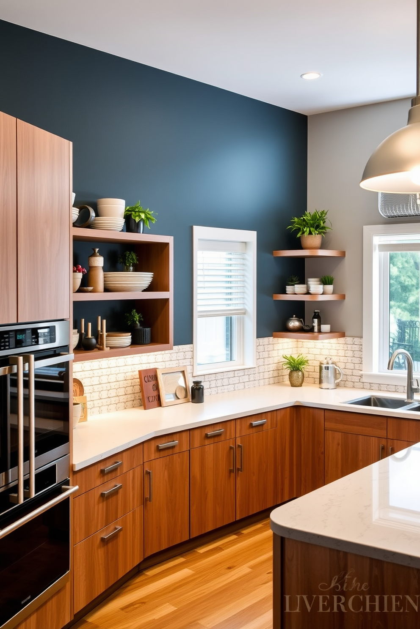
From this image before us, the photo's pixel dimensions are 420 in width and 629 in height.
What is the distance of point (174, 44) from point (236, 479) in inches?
109

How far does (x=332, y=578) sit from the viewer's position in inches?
76.1

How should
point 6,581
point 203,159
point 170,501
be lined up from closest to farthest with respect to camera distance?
point 6,581 < point 170,501 < point 203,159

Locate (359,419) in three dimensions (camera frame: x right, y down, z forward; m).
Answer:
(1.04, 0.73, 4.34)

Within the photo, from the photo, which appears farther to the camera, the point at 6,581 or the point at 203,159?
the point at 203,159

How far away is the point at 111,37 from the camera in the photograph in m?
3.63

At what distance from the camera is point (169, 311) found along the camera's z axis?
4.00m

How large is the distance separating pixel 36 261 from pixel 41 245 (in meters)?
0.08

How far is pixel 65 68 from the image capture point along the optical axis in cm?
366

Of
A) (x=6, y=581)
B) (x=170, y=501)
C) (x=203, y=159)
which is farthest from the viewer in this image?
(x=203, y=159)

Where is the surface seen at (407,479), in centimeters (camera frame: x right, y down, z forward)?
(77, 64, 244)

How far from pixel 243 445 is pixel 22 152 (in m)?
2.44

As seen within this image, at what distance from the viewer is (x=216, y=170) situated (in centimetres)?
467

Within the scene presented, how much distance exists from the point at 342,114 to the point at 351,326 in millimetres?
1770

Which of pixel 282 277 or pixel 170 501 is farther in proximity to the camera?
pixel 282 277

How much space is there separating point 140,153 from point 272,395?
6.58ft

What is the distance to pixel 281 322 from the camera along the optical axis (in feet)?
17.6

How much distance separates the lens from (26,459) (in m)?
2.59

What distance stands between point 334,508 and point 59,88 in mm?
2794

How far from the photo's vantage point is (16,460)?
2.53 m

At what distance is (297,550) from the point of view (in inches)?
78.4

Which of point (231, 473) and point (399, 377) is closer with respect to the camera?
point (231, 473)

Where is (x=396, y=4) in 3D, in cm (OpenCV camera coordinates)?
(95, -158, 318)
